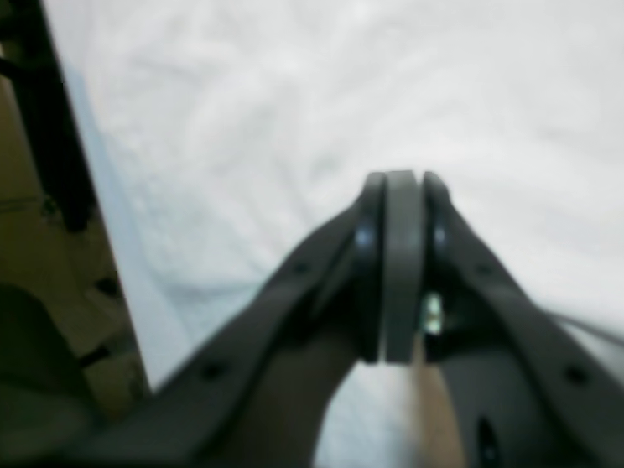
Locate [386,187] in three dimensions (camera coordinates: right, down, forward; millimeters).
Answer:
(17, -11, 103)

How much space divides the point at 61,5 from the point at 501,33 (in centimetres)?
19.0

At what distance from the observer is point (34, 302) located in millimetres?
933

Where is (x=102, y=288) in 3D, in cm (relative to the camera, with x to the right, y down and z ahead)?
(-64.5, 17.3, 157.8)

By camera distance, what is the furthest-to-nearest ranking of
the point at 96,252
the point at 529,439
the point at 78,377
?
the point at 96,252, the point at 78,377, the point at 529,439

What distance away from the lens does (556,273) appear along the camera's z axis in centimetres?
11.6

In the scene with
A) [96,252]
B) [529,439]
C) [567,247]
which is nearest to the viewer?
[529,439]

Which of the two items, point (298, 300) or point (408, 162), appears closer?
point (298, 300)

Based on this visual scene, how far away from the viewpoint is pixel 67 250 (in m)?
1.622

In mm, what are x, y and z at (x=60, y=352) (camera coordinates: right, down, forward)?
(-447, 215, 921)

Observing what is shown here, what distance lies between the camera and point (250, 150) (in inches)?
6.70

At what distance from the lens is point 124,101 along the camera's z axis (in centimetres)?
20.5

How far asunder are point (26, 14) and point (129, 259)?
0.650 m

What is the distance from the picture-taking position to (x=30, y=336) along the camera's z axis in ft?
2.973

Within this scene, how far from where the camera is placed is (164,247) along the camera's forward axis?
21.7 cm

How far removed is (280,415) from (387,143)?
8.9 centimetres

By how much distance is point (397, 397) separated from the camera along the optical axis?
16.2 centimetres

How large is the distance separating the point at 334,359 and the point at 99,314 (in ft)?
5.285

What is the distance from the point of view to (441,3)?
11.6 cm

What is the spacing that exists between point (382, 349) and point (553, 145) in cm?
6.7

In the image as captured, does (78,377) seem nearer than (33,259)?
Yes

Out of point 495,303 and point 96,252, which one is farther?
point 96,252
